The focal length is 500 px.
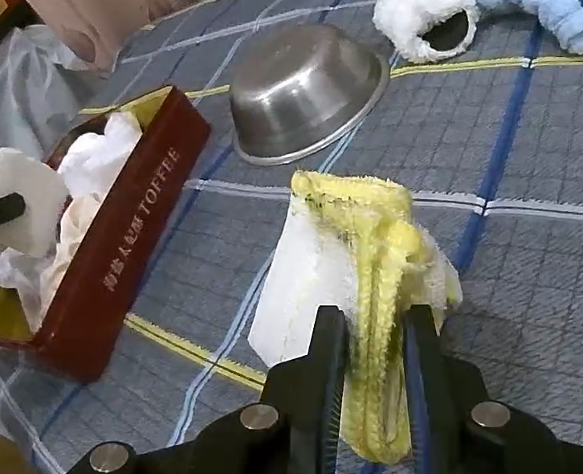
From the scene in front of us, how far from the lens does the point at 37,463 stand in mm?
272

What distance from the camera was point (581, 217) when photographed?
7.22 inches

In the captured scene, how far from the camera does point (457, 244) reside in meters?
0.211

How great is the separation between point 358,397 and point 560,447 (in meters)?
0.058

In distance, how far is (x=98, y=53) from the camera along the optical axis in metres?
0.800

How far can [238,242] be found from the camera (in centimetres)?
29.6

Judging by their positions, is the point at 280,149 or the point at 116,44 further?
the point at 116,44

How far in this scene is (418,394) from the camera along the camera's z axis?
8.7 centimetres

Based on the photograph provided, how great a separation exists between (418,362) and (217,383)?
0.162m

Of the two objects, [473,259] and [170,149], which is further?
[170,149]

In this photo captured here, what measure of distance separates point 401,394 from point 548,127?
0.565 ft

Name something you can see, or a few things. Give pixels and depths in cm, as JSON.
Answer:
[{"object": "yellow cloth", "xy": [377, 291], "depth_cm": 11.5}]

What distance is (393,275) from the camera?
112mm

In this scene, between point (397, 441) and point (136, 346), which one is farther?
point (136, 346)

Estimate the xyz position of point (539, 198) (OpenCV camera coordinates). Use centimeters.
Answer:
(11.0, -1.6, 20.0)

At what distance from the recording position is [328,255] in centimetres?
13.5

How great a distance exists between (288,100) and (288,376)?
242 millimetres

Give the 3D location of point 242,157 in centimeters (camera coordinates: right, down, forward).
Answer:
(-3.6, -5.6, 35.2)
